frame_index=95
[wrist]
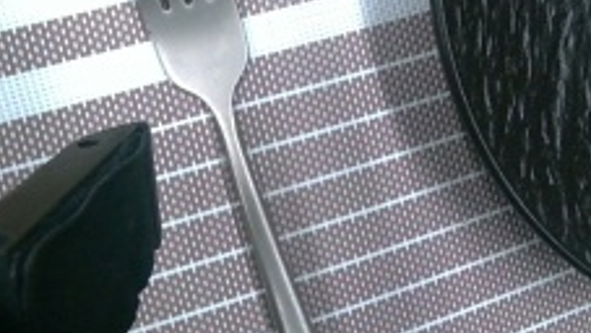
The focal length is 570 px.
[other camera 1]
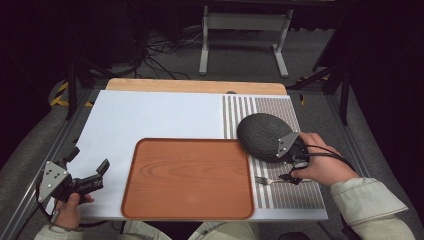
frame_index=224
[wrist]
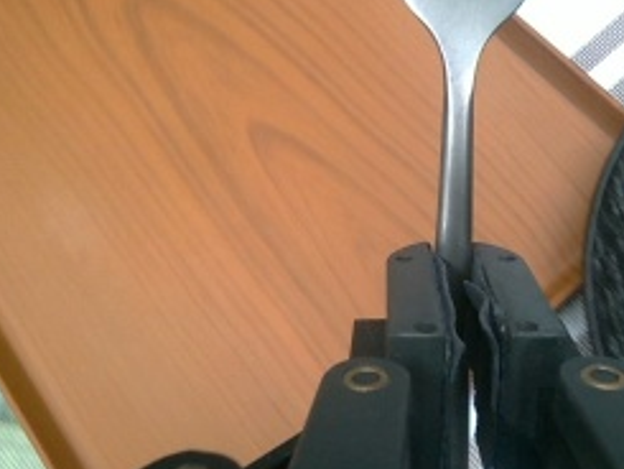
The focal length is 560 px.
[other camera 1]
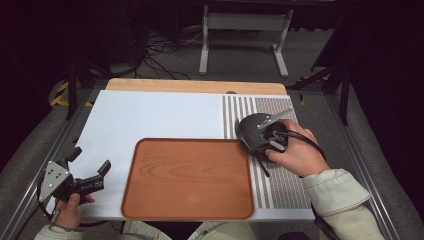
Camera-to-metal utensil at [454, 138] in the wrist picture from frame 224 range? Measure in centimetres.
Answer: 9
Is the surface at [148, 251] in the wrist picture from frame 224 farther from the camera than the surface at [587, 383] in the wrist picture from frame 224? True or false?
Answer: true
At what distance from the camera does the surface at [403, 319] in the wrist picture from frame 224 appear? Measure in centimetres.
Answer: 8
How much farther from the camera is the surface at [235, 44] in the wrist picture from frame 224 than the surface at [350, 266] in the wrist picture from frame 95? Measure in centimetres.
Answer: 12
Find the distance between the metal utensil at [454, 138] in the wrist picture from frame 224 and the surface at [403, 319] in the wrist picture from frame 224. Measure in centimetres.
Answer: 3
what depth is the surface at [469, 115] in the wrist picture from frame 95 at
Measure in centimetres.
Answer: 14
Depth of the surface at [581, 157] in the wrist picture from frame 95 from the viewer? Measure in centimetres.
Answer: 15
